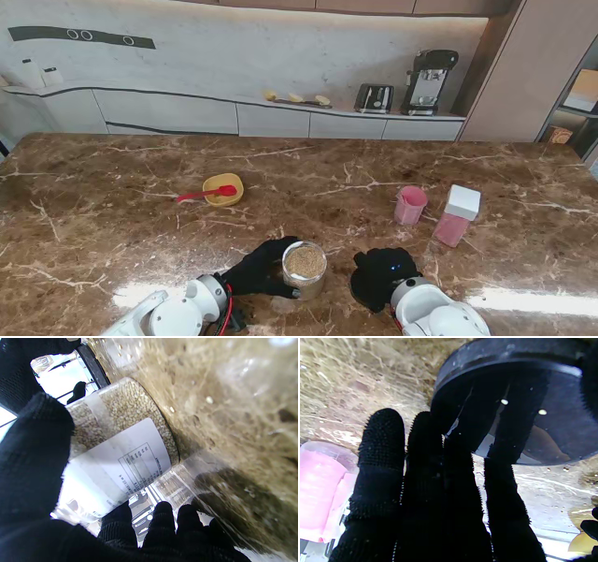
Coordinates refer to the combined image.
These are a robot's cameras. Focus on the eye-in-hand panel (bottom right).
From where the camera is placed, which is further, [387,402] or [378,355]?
[387,402]

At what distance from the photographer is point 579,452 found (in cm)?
10.7

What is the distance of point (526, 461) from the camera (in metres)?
0.123

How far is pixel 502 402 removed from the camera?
88 millimetres

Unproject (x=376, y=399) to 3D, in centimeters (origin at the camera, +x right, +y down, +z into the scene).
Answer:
(-4.1, -2.9, 13.3)

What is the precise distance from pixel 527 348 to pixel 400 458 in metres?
0.068

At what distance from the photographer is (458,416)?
10.4 centimetres

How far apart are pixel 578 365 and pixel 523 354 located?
0.059 ft

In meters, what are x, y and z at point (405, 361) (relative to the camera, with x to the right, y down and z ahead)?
(-0.019, -0.039, 0.099)

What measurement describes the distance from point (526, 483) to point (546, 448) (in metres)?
0.112

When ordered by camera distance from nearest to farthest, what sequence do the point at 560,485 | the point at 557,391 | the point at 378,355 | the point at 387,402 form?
1. the point at 557,391
2. the point at 378,355
3. the point at 387,402
4. the point at 560,485

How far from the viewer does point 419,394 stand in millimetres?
117

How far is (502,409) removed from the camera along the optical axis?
0.302ft

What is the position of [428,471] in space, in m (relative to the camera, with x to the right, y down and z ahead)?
(-0.009, 0.009, 0.103)

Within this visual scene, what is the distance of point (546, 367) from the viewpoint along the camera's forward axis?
0.067 metres

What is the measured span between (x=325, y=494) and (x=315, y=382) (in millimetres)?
114

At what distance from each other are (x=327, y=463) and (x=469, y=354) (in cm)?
18.7

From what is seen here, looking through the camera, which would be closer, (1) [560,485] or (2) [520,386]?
(2) [520,386]

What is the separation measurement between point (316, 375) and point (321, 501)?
0.124 metres

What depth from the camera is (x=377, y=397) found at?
0.427ft

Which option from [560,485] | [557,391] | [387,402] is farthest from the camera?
[560,485]

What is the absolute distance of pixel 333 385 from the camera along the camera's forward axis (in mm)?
131

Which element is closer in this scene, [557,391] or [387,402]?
[557,391]
